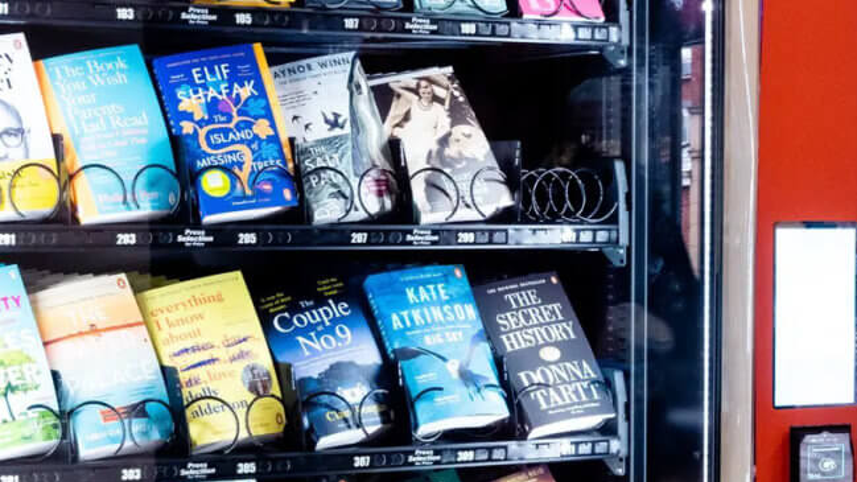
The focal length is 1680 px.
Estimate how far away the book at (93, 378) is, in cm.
240.8
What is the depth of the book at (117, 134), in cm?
242.0
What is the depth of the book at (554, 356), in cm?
274.0
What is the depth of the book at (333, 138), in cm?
261.3
